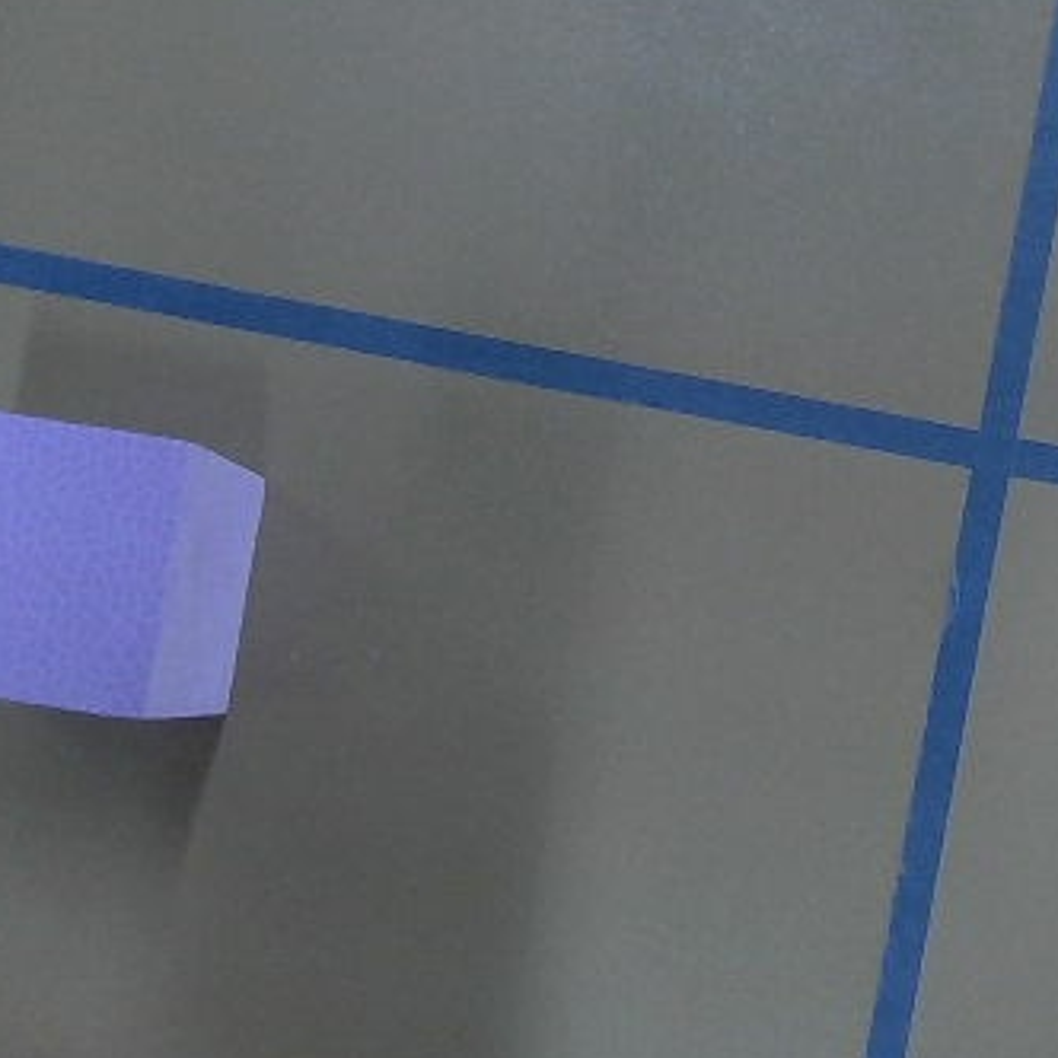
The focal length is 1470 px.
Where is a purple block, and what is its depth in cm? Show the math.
Pixel: (68, 559)
Edge pixels: (45, 706), (89, 429)
Apparent span = sqrt((89 - 45)**2 + (706 - 429)**2) = 280 px
Real span ~ 6.0 cm
Distance from the camera = focal length * real span / apparent span = 1470 * 6.0 / 280 = 31.5 cm
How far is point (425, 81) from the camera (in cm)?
38.4
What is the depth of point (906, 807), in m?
0.38
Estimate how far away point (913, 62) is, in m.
0.39
